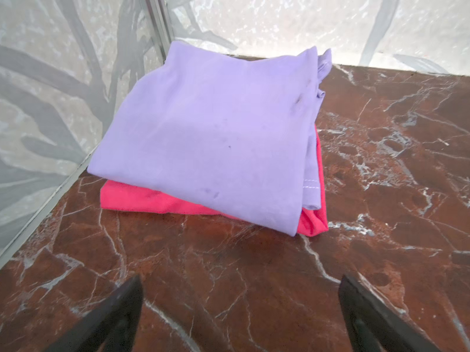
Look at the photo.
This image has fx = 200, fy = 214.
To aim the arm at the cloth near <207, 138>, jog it 3 centimetres left and 4 centimetres up.
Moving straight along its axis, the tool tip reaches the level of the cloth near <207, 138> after 11 centimetres.
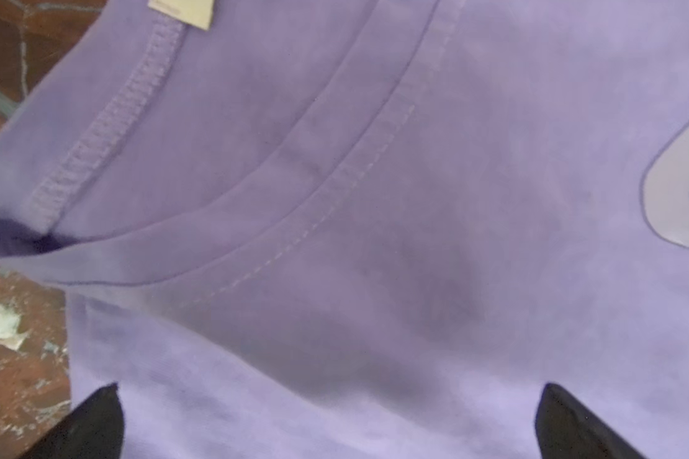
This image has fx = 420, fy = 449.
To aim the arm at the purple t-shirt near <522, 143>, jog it 5 centimetres right and 5 centimetres up.
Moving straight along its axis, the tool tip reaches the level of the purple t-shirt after 4 centimetres.
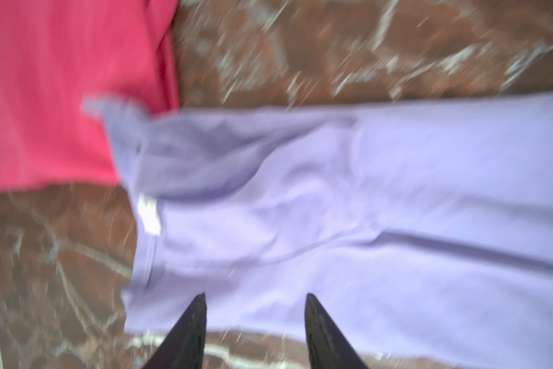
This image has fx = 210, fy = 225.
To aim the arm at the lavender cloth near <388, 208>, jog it 10 centimetres right and 0 centimetres up.
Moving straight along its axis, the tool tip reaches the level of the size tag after 9 centimetres.
